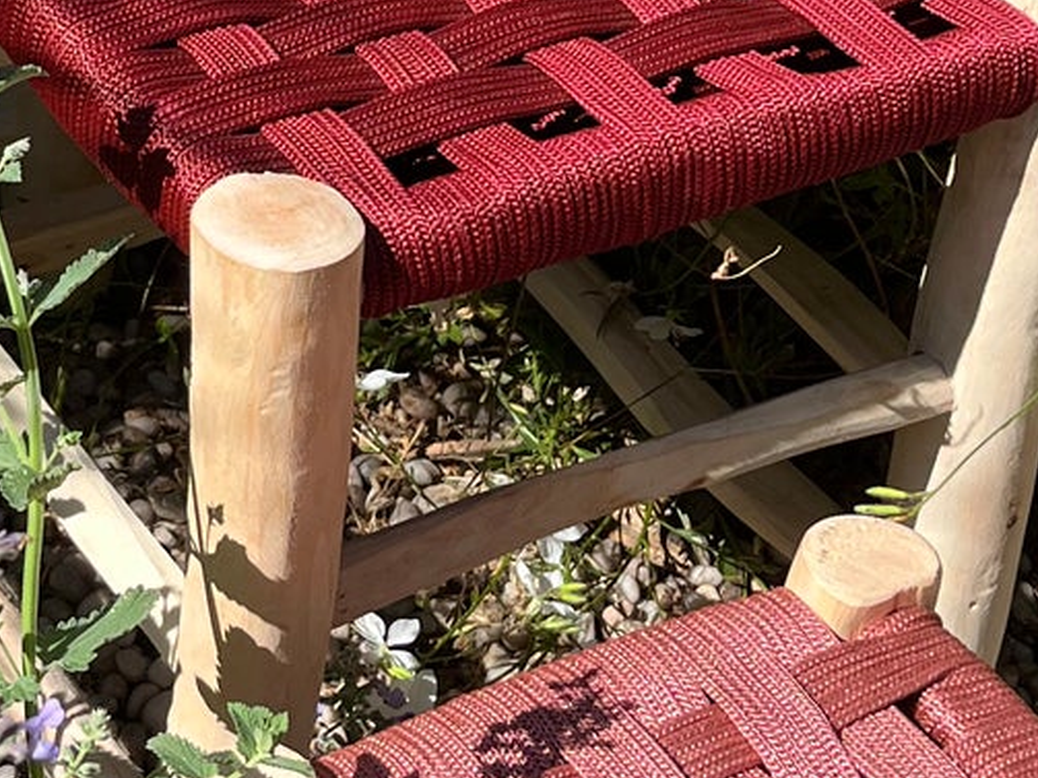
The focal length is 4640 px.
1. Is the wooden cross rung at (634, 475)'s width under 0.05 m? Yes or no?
Yes
